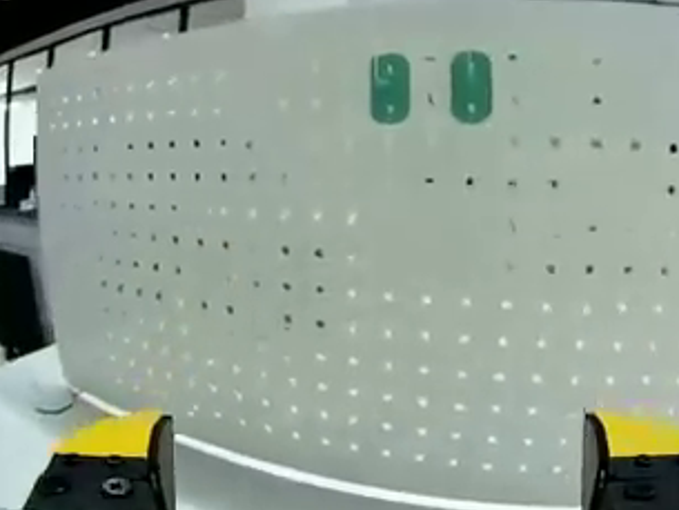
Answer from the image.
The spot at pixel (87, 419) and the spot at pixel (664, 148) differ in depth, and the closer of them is the spot at pixel (664, 148).
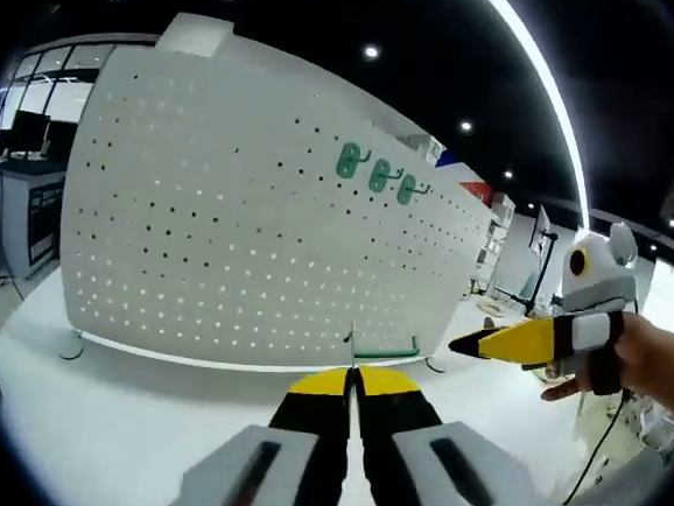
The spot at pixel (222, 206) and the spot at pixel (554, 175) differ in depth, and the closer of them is the spot at pixel (222, 206).
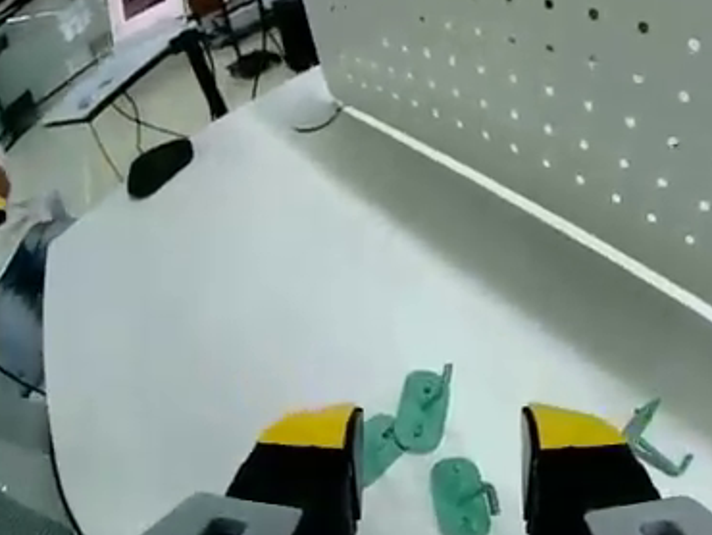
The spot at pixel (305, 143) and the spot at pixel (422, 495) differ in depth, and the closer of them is the spot at pixel (422, 495).
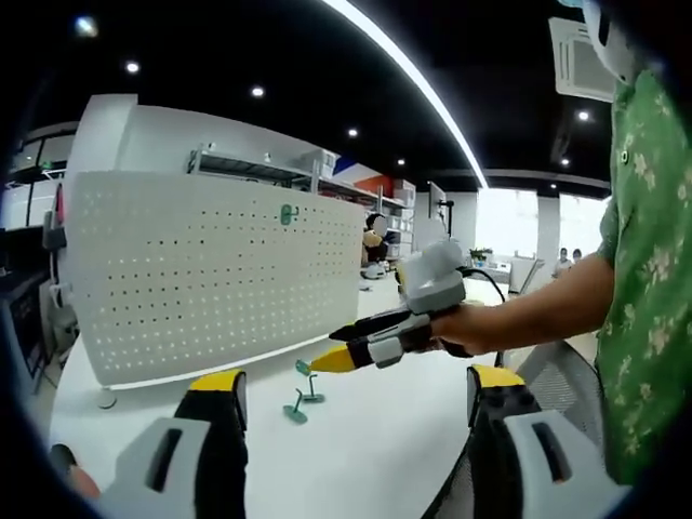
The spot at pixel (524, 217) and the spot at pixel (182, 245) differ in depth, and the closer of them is the spot at pixel (182, 245).
